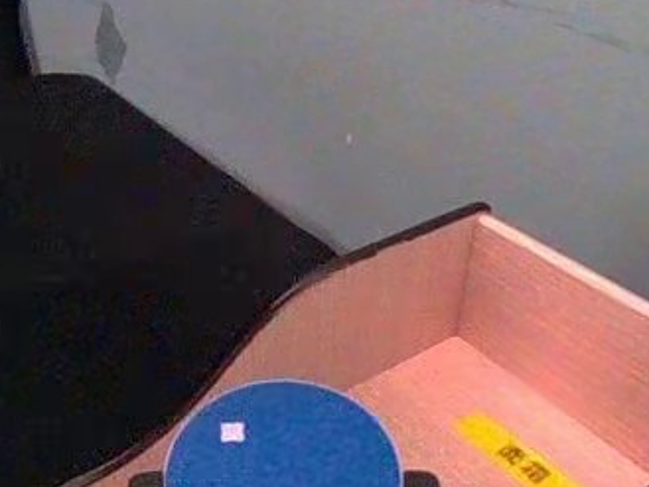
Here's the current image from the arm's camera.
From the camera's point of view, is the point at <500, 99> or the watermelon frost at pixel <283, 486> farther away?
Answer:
That's the point at <500, 99>.
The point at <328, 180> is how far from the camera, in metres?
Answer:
Roughly 0.50 metres from the viewpoint.
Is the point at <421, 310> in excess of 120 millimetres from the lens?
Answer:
Yes
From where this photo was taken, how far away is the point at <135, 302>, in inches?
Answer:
18 inches.
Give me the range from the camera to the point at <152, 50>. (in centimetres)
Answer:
It's 64 centimetres away.
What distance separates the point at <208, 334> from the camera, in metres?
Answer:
I'd estimate 0.43 metres.
